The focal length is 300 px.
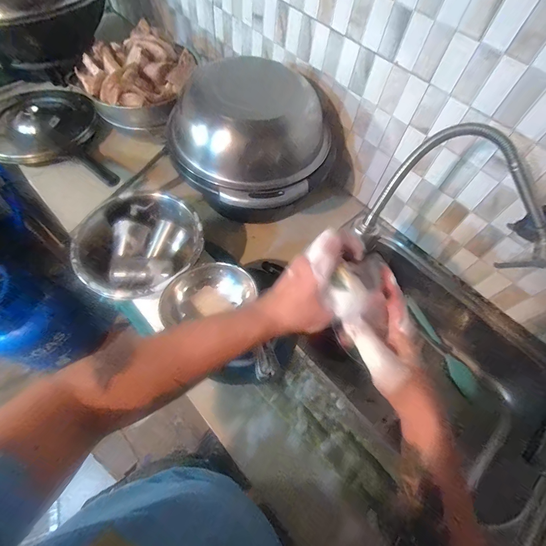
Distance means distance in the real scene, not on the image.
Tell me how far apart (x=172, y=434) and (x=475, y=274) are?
1.234m

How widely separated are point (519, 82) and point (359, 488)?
0.637m

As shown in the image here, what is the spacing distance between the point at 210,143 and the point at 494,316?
0.702m

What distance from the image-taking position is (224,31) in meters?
0.776

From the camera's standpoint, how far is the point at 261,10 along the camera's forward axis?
662 millimetres

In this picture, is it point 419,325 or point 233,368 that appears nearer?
point 233,368

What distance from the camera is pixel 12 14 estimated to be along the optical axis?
0.702 metres

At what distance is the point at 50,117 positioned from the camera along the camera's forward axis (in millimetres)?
805

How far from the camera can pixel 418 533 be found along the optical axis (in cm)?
28.0

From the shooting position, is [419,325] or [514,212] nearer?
[514,212]

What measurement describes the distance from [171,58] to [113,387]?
742 mm

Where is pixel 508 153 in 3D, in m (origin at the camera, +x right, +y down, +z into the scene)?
(0.315, -0.160, 0.407)

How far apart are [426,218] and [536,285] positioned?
0.230 meters

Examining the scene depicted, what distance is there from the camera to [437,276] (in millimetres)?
720

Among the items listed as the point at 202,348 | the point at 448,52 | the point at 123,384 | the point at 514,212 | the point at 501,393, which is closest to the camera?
the point at 123,384

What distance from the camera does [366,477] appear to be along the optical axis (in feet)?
1.542

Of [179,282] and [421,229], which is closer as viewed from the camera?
[179,282]

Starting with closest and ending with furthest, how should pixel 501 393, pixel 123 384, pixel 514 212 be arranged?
pixel 123 384
pixel 514 212
pixel 501 393

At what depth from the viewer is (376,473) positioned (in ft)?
1.533

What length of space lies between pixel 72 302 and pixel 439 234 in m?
1.242

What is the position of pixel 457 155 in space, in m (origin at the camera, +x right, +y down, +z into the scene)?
(0.327, -0.210, 0.540)

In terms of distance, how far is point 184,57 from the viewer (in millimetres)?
701

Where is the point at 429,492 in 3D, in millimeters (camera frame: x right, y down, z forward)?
(145, 204, 282)
